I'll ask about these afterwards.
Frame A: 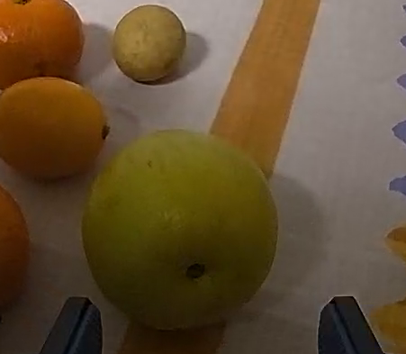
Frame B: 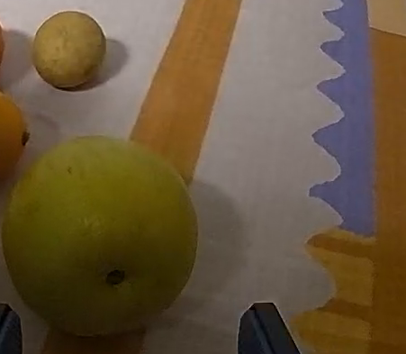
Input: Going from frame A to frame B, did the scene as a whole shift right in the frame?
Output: No.
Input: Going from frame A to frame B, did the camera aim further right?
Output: Yes.
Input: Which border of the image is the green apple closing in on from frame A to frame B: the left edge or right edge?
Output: Left edge.
